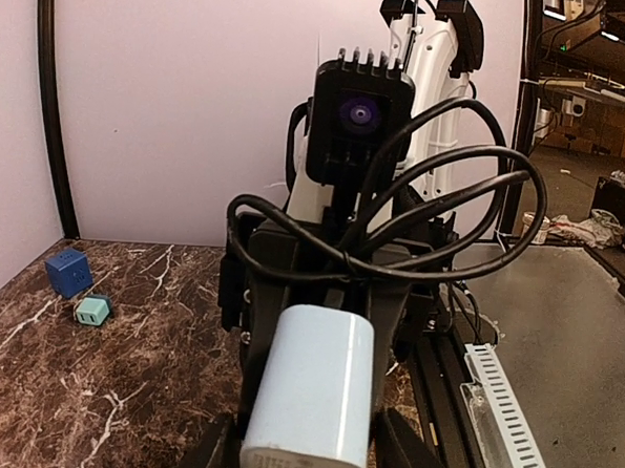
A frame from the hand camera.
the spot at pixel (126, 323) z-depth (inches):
18.2
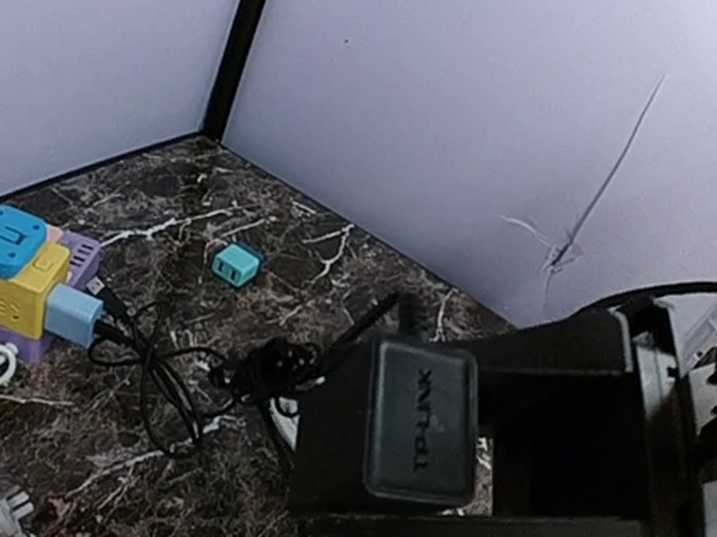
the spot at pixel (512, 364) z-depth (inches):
5.7
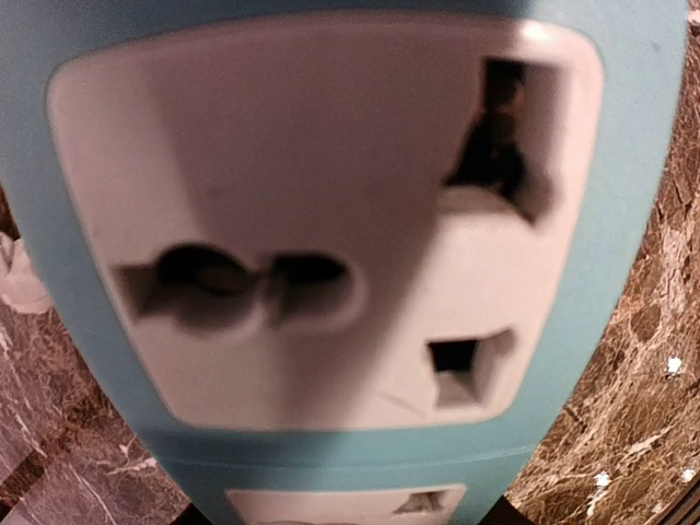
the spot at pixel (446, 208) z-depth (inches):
1.0
